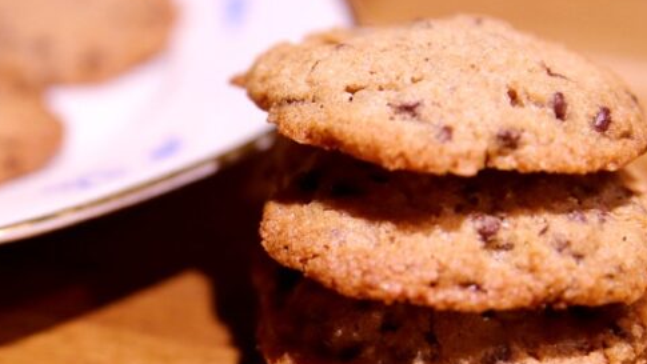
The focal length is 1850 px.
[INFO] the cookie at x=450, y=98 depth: 0.303 metres
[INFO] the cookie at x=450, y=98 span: 0.068 metres
